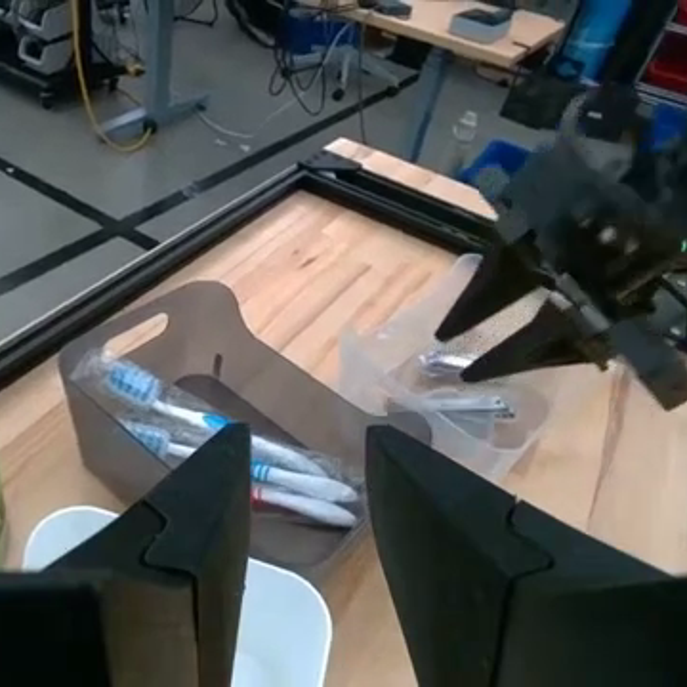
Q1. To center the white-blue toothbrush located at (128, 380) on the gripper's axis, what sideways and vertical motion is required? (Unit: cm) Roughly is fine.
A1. left 9 centimetres, down 9 centimetres

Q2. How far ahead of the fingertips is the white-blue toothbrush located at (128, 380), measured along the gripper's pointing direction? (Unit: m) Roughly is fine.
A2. 0.24 metres

